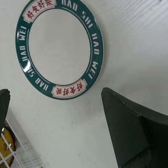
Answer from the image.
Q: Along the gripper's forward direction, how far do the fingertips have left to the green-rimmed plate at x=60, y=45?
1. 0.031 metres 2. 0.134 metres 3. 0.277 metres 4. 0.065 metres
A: 2.
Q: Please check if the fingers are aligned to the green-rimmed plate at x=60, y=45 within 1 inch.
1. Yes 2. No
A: 2.
